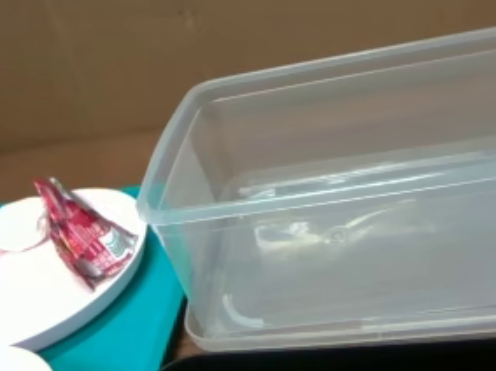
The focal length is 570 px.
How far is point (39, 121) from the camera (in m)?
0.680
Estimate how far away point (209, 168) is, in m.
0.434
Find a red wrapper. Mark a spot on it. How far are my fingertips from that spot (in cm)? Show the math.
Where the fingertips would meet: at (255, 334), depth: about 9.5 cm
Red wrapper: at (95, 244), depth: about 43.8 cm
Forward = object depth - fingertip depth = 43.8 - 9.5 = 34.3 cm
Right of the fingertips: about -12.4 cm
Down from the fingertips: about 5.7 cm
Distance = sqrt(forward^2 + right^2 + down^2) = sqrt(34.3^2 + (-12.4)^2 + 5.7^2) = 36.9 cm
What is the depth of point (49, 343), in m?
0.370
